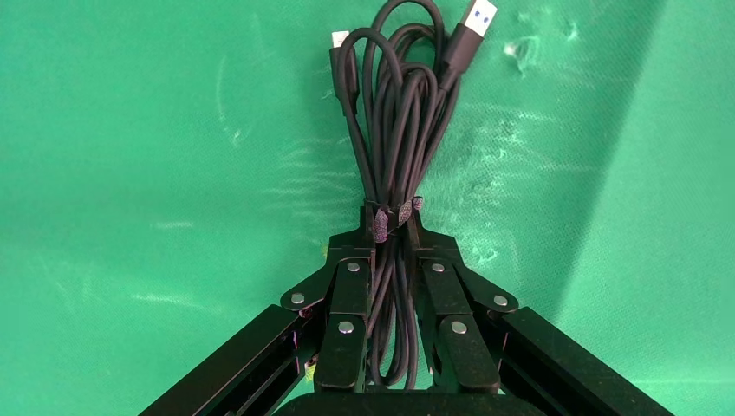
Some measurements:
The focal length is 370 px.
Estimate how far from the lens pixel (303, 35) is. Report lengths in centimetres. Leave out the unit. 15.9
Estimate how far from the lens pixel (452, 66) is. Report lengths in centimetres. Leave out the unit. 13.8
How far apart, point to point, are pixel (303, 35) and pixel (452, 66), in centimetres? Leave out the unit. 6.6
